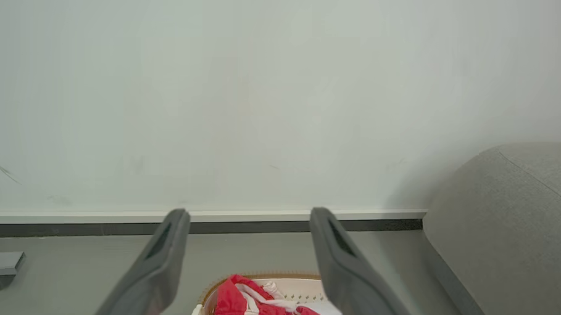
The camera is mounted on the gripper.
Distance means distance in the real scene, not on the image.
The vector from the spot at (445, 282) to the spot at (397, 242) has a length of 18.0cm.
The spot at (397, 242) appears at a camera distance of 81.3cm.
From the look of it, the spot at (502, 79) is 68.0cm from the camera.
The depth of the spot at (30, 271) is 54.5cm.
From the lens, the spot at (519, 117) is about 73.9cm away.
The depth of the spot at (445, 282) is 63.9cm.
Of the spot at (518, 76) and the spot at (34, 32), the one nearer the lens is the spot at (34, 32).
